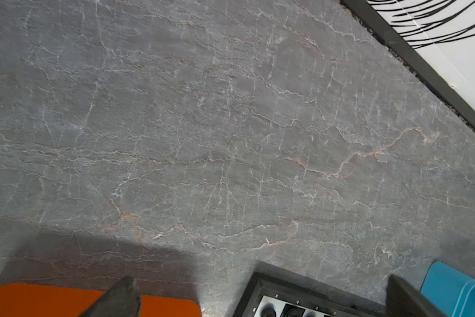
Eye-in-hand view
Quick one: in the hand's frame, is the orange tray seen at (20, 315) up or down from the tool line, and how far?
Down: 10.5 centimeters
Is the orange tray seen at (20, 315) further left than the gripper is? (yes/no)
Yes
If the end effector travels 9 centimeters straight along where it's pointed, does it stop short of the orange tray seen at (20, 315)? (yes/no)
No
